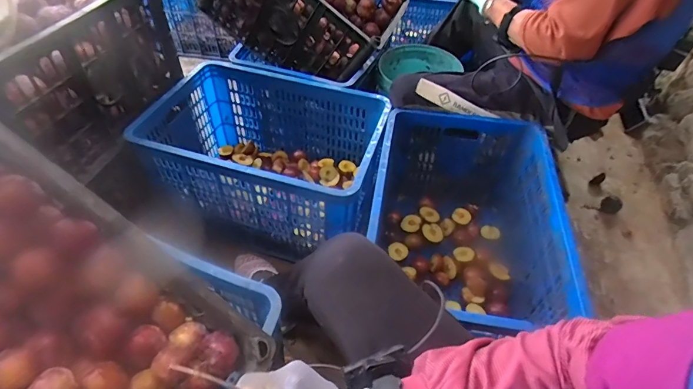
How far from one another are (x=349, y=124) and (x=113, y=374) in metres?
0.81

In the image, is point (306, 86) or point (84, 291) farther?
point (306, 86)

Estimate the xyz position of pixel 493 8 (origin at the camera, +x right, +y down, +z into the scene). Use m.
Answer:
(0.320, -0.405, 0.862)

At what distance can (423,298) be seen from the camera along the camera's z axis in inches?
21.26

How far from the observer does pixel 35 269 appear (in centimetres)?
47.2

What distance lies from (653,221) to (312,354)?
0.98 metres

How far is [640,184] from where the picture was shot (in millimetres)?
1253

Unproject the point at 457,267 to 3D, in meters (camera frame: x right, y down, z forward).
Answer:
(0.278, 0.183, 0.993)

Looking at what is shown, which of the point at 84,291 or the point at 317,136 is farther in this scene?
the point at 317,136

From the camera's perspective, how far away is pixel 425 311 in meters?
0.53

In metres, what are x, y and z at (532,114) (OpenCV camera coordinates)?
(0.480, -0.208, 1.026)

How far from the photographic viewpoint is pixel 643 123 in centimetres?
131.2

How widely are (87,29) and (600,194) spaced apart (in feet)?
4.65

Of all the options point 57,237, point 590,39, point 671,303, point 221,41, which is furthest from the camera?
point 221,41

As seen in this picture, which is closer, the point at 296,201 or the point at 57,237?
the point at 57,237

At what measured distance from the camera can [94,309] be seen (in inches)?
20.11

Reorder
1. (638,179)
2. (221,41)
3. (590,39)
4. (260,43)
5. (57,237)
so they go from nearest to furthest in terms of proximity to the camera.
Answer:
(57,237)
(590,39)
(260,43)
(638,179)
(221,41)

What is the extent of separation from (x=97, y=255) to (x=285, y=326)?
19.19 inches

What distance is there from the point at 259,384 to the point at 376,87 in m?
1.01

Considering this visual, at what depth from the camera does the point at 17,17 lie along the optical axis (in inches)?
27.51

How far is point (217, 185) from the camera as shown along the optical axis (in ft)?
2.96

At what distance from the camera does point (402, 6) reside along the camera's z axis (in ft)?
3.85

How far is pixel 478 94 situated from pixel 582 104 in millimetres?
282
